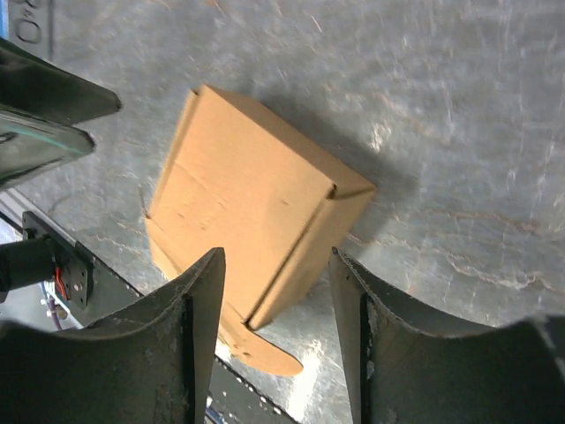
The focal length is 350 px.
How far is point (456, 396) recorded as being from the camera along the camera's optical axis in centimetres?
4.9

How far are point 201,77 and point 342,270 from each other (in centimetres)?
22.9

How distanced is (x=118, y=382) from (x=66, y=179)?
0.475m

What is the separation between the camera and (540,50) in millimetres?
158

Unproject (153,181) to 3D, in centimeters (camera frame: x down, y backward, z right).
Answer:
(-3.1, -34.2, -12.7)

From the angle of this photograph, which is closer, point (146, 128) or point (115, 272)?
point (146, 128)

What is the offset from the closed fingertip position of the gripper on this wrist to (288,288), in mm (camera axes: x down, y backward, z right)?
(25, -50, 6)

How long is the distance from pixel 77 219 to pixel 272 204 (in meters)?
0.371

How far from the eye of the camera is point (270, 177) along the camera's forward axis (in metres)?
0.183

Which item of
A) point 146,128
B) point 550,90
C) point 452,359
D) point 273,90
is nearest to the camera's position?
point 452,359

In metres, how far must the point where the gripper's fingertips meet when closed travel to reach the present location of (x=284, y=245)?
0.034

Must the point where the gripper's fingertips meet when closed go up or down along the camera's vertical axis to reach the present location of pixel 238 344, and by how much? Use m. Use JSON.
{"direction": "down", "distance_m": 0.068}

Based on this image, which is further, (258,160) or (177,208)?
(177,208)

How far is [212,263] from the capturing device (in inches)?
4.81

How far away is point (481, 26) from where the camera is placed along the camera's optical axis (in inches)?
6.68

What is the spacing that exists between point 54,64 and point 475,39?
0.463 m

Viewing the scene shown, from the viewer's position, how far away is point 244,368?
30.5 centimetres

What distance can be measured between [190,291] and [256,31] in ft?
0.703

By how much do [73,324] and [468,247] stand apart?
52.4 centimetres

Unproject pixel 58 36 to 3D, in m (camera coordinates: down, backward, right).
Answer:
(-0.209, -0.407, -0.265)

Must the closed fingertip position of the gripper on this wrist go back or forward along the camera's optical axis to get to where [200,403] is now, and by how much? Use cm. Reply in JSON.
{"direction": "back", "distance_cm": 4.9}

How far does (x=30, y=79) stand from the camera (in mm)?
223

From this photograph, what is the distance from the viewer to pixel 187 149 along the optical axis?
21.4 centimetres

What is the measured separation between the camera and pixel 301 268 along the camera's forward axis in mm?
193

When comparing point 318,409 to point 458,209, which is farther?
point 318,409

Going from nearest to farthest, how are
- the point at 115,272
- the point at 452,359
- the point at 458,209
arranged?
the point at 452,359 → the point at 458,209 → the point at 115,272

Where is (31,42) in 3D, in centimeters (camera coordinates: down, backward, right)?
(-20.1, -40.6, -29.6)
